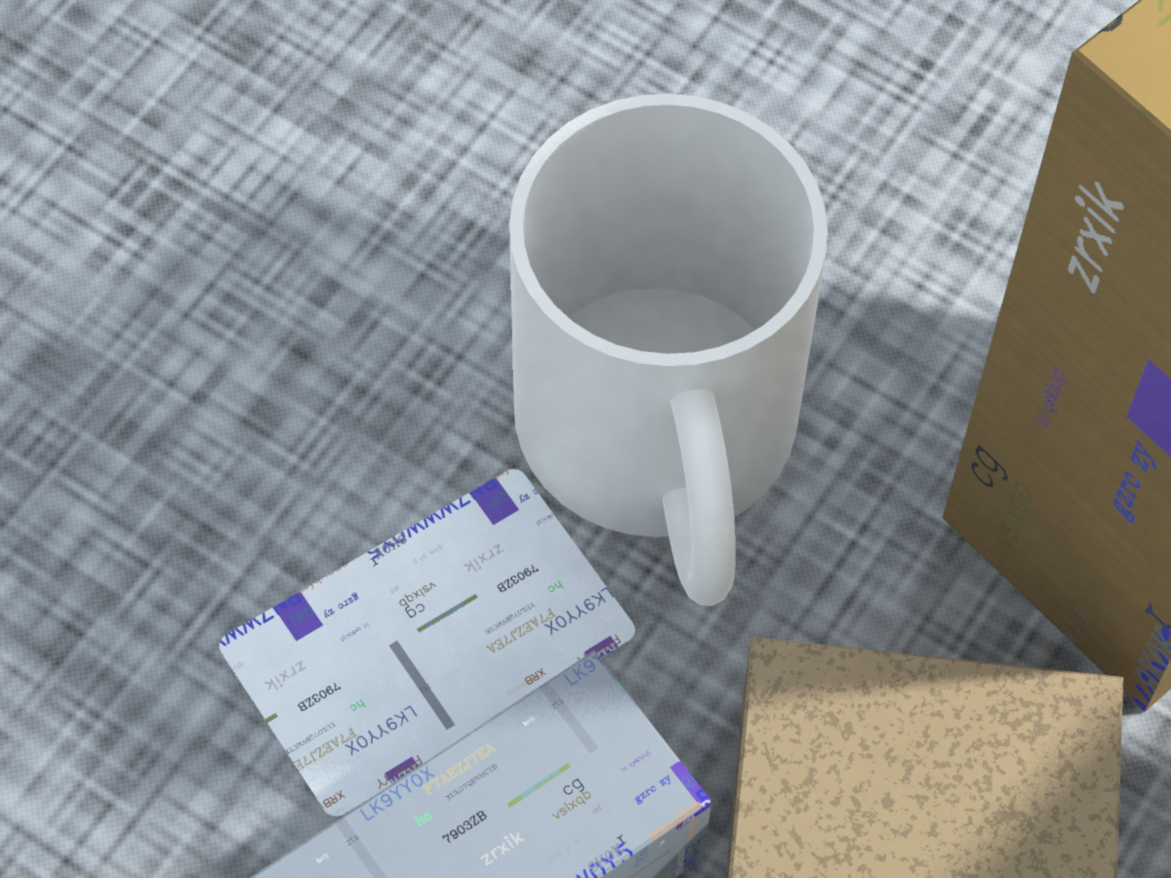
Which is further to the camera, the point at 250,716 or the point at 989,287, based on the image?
the point at 989,287

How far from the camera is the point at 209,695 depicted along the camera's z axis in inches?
26.77

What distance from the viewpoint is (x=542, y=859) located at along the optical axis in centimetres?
62.1

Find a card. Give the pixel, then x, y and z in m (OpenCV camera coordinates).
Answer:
(423, 640), at (-0.038, 0.048, 0.686)

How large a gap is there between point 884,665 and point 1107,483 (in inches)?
2.68

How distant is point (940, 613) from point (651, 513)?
0.241 ft

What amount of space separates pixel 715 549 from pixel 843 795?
0.062 m

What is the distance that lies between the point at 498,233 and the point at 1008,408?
0.528 feet

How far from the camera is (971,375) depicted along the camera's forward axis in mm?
721

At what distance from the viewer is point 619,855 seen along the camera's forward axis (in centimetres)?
62.2

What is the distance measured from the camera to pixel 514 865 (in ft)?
2.036

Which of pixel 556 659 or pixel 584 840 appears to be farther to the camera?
pixel 556 659

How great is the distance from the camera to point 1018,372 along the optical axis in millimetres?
623

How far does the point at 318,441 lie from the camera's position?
711 mm

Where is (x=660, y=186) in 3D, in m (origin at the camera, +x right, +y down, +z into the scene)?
(0.018, -0.060, 0.685)

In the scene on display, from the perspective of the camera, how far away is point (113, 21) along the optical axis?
0.768m

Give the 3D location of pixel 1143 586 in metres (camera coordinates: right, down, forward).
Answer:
(0.124, 0.033, 0.639)
